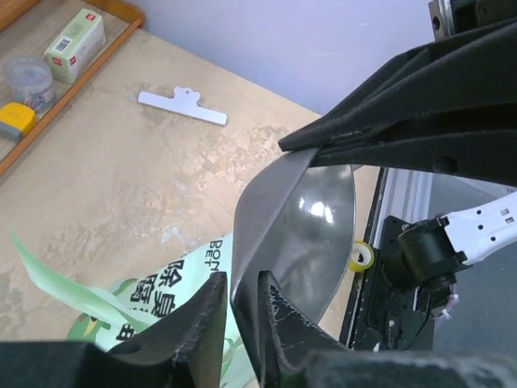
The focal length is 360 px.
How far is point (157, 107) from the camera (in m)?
0.605
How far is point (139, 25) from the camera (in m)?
0.666
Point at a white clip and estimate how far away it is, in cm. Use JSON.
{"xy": [184, 102], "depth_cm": 61.2}
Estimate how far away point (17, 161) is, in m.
0.505
